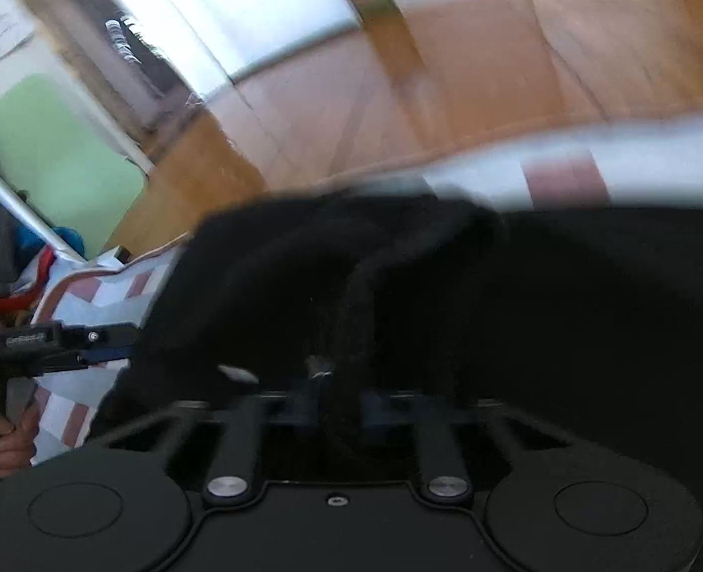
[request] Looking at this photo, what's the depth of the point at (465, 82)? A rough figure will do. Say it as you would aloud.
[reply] forty-eight centimetres
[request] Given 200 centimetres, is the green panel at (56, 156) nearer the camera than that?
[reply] yep
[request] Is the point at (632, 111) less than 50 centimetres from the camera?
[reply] yep
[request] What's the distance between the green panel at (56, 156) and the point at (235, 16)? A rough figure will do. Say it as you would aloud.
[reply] ninety-five centimetres
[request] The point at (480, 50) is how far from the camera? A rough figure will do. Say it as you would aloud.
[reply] fifty-four centimetres
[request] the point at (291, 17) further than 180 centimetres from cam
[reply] nope
